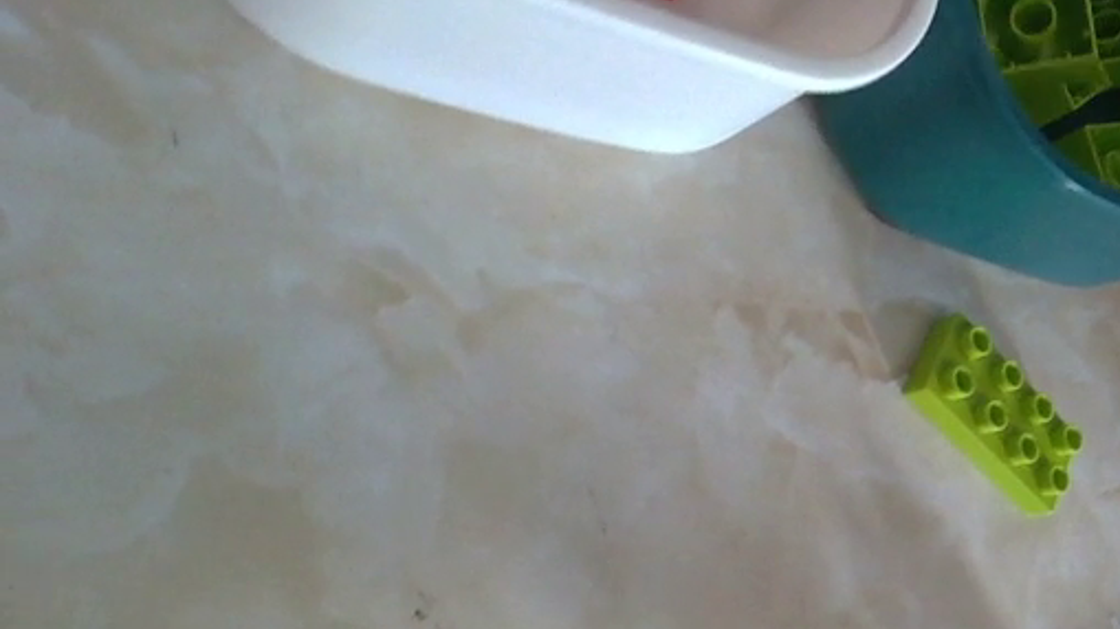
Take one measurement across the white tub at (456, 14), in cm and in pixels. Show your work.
Real size: about 14.2 cm
Edge pixels: (243, 14), (931, 14)
Apparent size = 931 - 243 = 688 px
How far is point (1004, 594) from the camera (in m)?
0.263
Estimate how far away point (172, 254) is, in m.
0.162
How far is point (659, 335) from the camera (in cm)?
21.6
